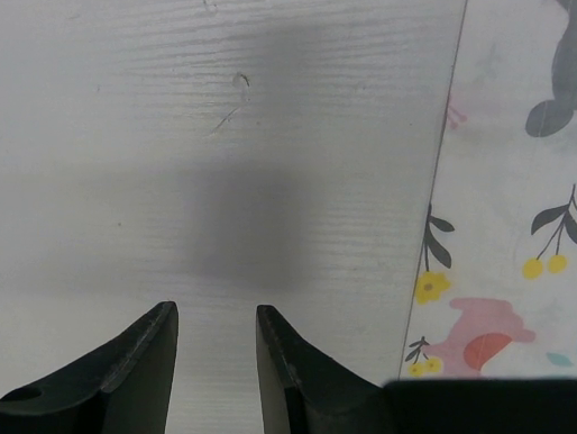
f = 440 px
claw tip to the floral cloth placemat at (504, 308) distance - 0.116 meters.
